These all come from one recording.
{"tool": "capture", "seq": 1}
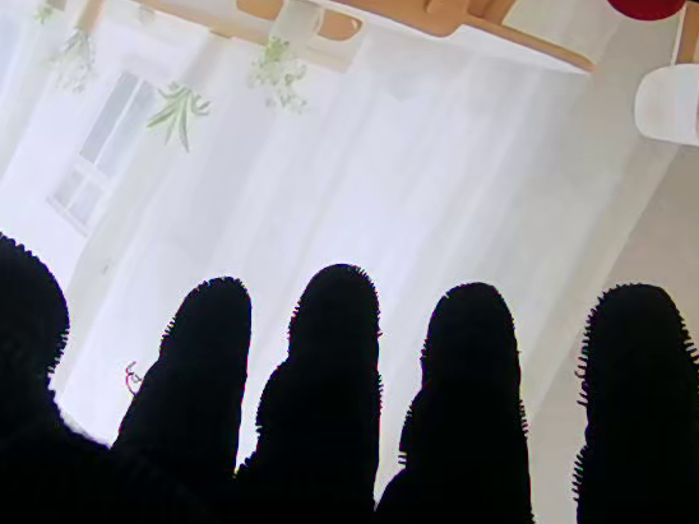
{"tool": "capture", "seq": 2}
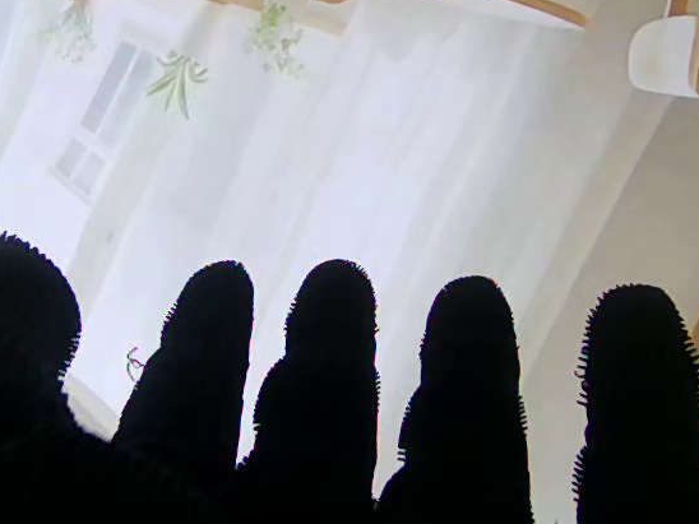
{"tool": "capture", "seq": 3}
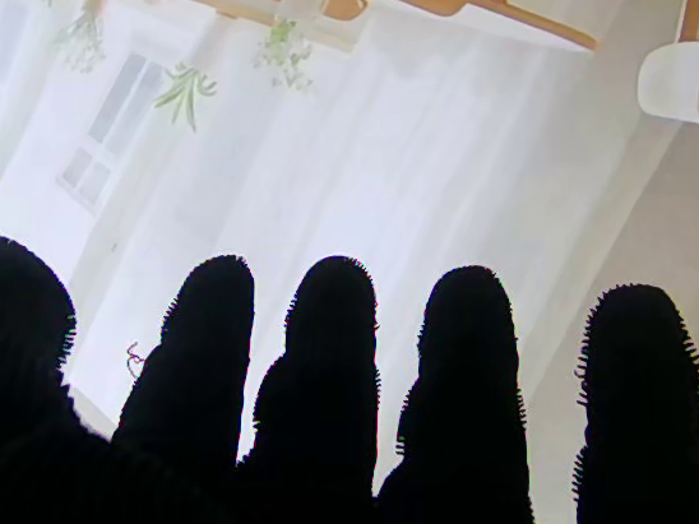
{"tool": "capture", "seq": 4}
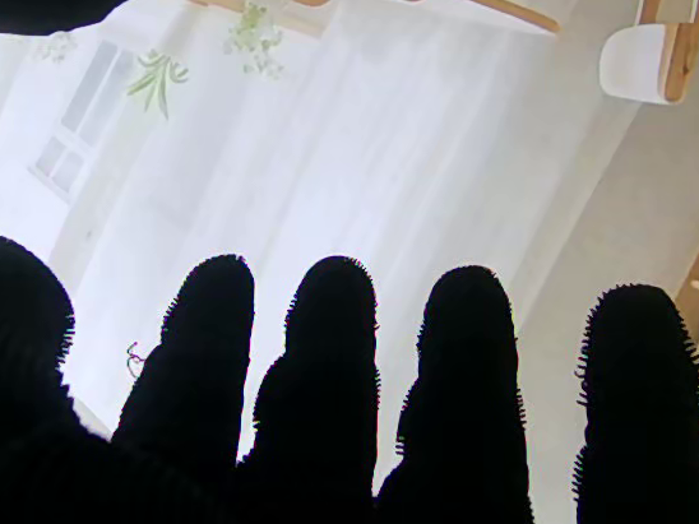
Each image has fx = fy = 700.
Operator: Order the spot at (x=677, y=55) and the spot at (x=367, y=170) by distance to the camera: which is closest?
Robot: The nearer one is the spot at (x=677, y=55).
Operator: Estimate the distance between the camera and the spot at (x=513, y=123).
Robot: 17.6 inches or so.
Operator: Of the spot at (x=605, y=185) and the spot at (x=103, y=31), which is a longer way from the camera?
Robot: My answer is the spot at (x=103, y=31).
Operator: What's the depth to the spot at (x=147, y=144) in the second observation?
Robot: 23.6 inches or so.
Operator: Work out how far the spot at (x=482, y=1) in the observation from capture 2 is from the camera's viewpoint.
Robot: Estimated at 18.2 inches.
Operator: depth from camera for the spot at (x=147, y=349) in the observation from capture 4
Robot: Roughly 22.3 inches from the viewpoint.
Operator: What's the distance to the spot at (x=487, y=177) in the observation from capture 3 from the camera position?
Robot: I'd estimate 18.0 inches.
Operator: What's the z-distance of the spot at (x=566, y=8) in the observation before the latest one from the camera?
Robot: The camera is 17.5 inches from the spot at (x=566, y=8) in the observation before the latest one.
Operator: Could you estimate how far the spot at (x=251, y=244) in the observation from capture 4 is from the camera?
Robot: It's about 20.7 inches away.
